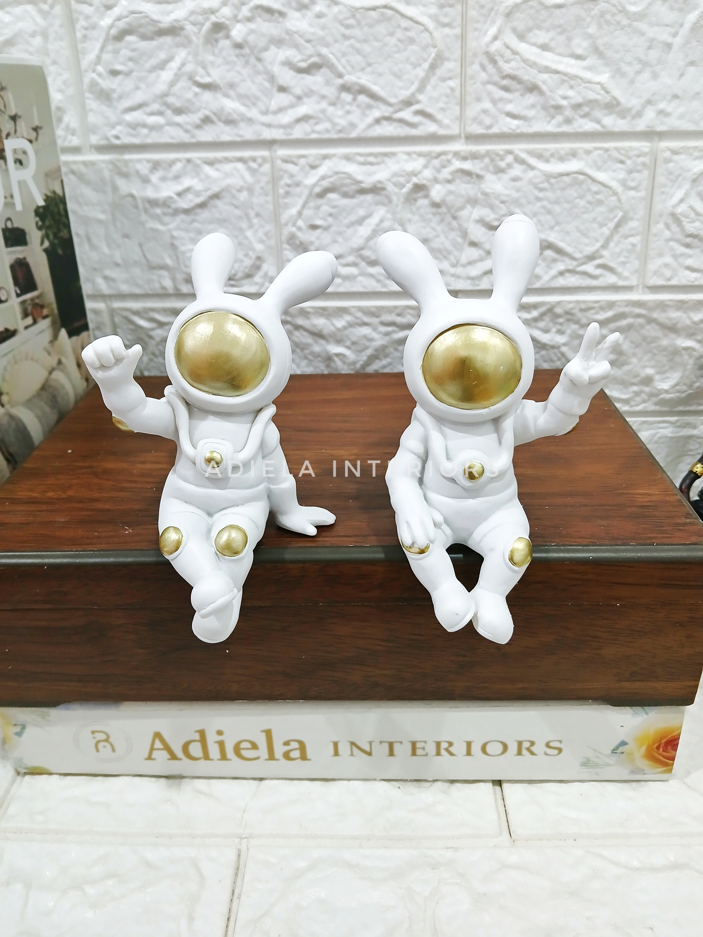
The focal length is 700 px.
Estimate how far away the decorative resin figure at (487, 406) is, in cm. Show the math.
Edge pixels: (492, 244), (511, 635)
Real span ≈ 12.9 cm
Span in pixels = √((511 − 492)² + (635 − 244)²) = 391 px
Distance = focal length × real span / span in pixels = 700 × 12.9 / 391 = 23.1 cm
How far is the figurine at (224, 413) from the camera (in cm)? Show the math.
Edge pixels: (209, 234), (209, 643)
Real span ≈ 13.5 cm
Span in pixels = 643 − 234 = 409 px
Distance = focal length × real span / span in pixels = 700 × 13.5 / 409 = 23.1 cm
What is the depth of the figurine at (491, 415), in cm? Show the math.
Edge pixels: (497, 230), (511, 636)
Real span ≈ 13.4 cm
Span in pixels = √((511 − 497)² + (636 − 230)²) = 406 px
Distance = focal length × real span / span in pixels = 700 × 13.4 / 406 = 23.1 cm
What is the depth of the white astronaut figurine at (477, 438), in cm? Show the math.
Edge pixels: (495, 232), (512, 633)
Real span ≈ 13.2 cm
Span in pixels = √((512 − 495)² + (633 − 232)²) = 401 px
Distance = focal length × real span / span in pixels = 700 × 13.2 / 401 = 23.0 cm
